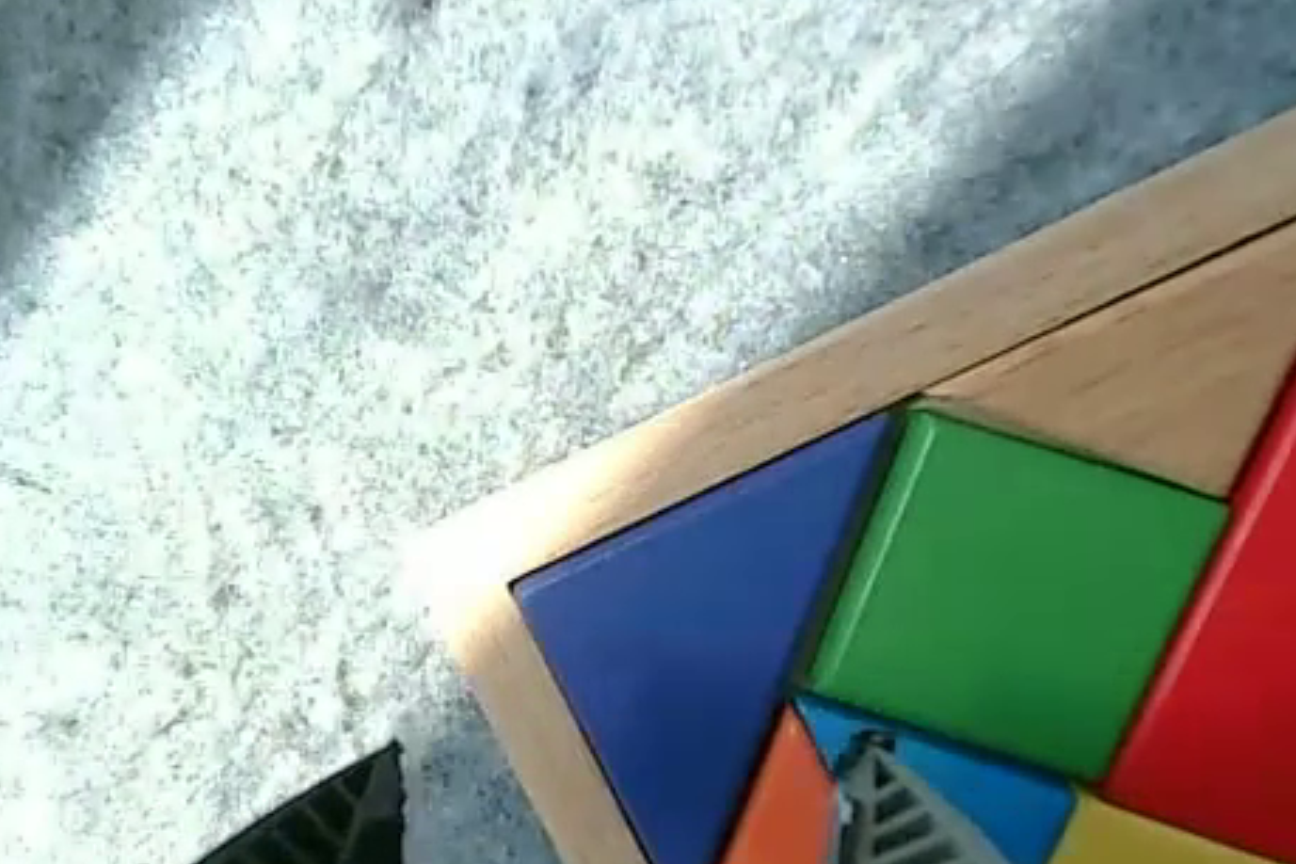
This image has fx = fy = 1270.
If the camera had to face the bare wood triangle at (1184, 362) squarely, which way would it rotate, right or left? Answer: Right.
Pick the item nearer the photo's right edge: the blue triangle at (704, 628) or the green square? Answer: The green square.
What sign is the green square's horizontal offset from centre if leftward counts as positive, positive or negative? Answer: Negative.
